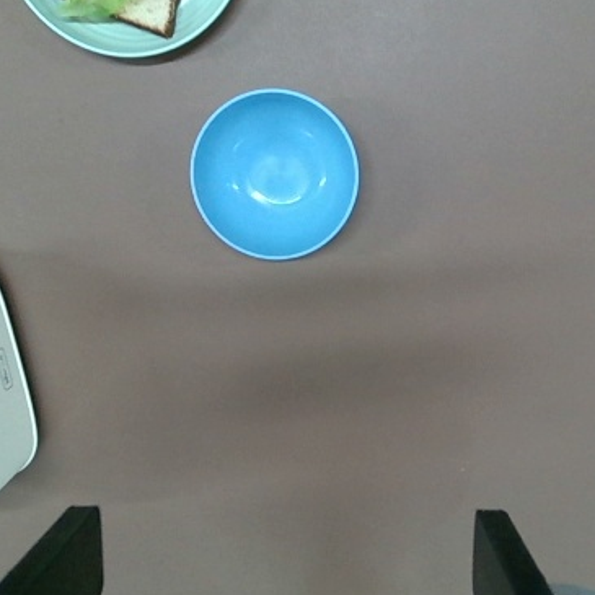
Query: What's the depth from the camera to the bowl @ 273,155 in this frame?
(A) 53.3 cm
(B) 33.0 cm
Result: A
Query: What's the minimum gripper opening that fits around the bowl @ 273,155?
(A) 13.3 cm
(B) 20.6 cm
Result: A
